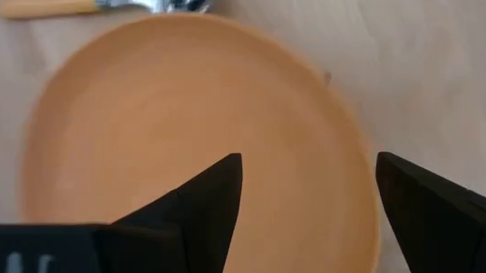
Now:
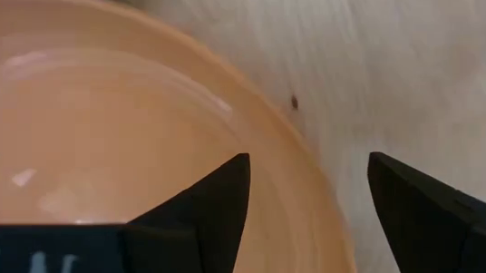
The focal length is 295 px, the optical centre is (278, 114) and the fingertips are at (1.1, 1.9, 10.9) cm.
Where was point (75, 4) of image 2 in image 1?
[191, 18]
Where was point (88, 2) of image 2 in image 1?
[199, 16]
